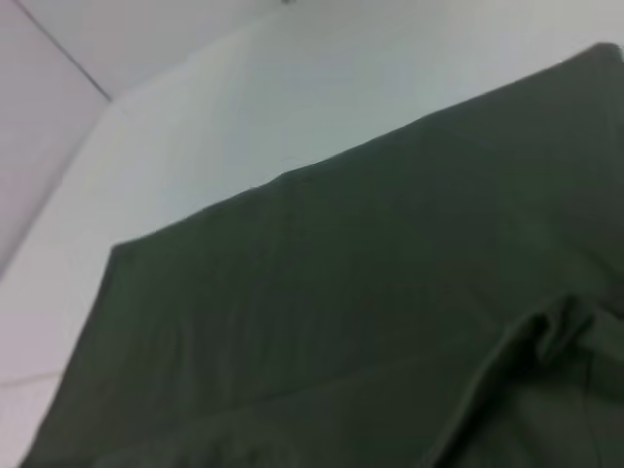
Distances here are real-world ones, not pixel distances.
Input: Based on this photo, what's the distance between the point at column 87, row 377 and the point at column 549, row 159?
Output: ~42.4 cm
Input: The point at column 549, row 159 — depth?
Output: Close to 38.6 cm.
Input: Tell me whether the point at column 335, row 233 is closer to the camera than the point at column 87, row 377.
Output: Yes
